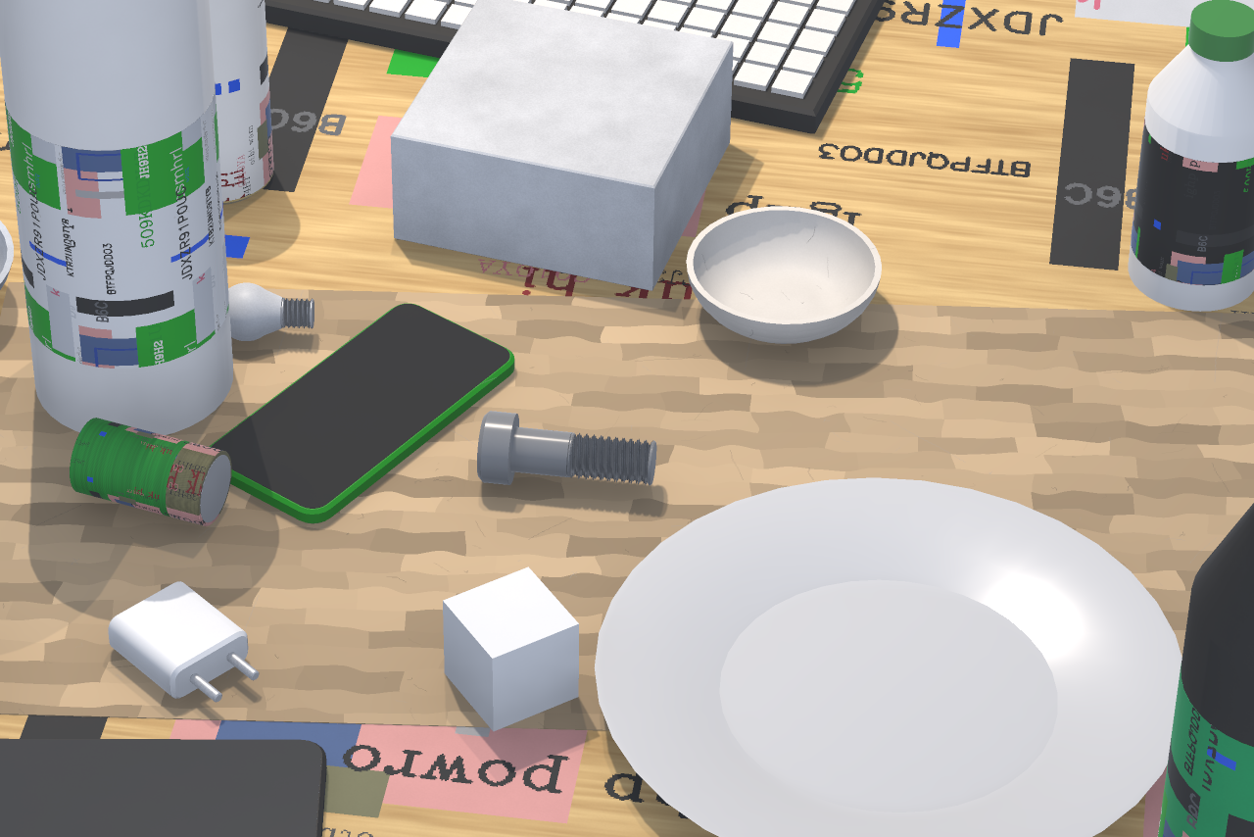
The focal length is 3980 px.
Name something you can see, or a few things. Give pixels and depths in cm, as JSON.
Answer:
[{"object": "bulb", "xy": [265, 312], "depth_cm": 178.1}, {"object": "cube", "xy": [510, 649], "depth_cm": 158.0}]

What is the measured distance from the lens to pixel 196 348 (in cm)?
172.6

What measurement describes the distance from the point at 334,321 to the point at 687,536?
0.229 m

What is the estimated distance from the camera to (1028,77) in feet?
6.448

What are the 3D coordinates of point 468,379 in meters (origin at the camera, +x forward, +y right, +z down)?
(1.763, -0.070, -0.017)

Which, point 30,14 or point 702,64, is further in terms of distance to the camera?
point 702,64

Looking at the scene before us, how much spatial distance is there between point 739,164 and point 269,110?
226mm

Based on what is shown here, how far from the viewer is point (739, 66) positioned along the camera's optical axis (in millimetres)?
1946

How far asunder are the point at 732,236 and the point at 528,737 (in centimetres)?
32.4

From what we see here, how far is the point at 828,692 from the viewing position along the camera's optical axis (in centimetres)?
161.6

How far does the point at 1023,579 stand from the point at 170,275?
38.3 centimetres

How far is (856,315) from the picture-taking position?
1.782 m

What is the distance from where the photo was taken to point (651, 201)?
5.891 ft

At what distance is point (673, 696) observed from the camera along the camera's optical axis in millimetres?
1603

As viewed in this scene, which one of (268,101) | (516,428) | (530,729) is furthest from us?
(268,101)

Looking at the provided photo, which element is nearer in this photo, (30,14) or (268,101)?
(30,14)

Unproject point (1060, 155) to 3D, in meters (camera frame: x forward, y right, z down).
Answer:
(1.915, 0.208, -0.126)

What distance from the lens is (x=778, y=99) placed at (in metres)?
1.924
